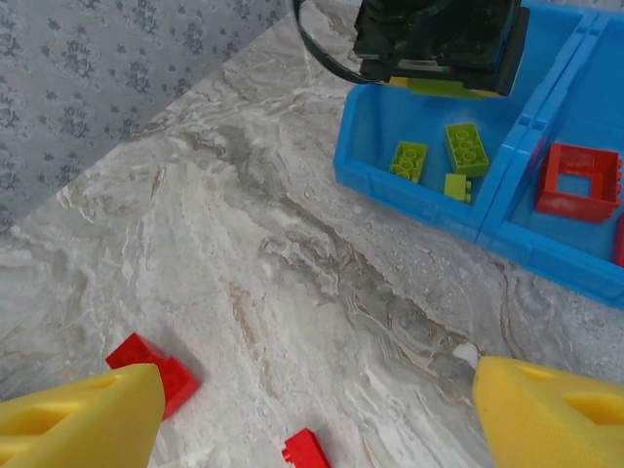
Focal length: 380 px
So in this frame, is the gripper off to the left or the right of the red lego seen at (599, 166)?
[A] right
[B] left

[B]

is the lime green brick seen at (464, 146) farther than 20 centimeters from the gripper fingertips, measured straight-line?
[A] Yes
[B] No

[A]

